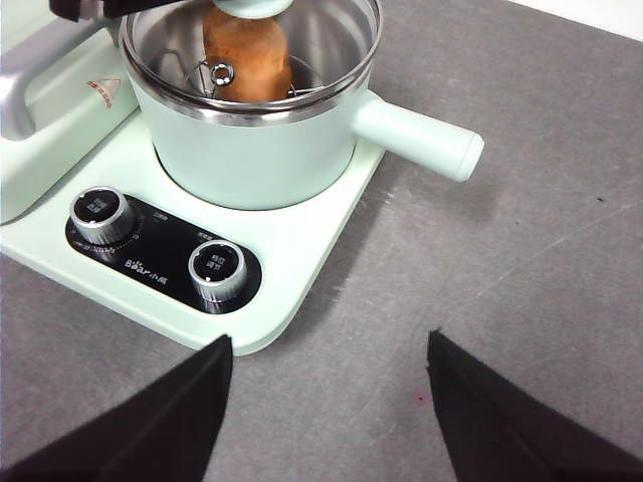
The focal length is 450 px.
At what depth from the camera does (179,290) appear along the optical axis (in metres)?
0.28

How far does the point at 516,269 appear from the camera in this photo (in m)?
0.38

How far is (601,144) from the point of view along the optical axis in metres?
0.47

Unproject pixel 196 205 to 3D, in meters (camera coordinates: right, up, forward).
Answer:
(-0.093, 0.024, 0.317)

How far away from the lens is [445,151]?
28.1cm

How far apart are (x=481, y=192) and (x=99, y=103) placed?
1.055 feet

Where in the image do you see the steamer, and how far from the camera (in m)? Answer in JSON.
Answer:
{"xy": [262, 141], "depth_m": 0.261}

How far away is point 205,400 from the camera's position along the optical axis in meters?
0.10

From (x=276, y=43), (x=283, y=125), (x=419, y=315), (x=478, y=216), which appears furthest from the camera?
(x=478, y=216)

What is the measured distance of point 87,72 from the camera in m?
0.32

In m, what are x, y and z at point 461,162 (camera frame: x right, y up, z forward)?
(0.081, 0.048, 0.280)

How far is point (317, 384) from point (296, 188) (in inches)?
5.35

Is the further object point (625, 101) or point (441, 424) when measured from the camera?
point (625, 101)

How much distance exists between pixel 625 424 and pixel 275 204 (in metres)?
0.29

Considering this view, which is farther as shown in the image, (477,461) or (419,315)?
(419,315)

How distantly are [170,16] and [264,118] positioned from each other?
121 mm

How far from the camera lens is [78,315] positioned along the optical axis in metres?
0.33

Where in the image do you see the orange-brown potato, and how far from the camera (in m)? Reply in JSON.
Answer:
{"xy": [246, 51], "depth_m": 0.273}

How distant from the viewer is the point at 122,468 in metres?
0.07
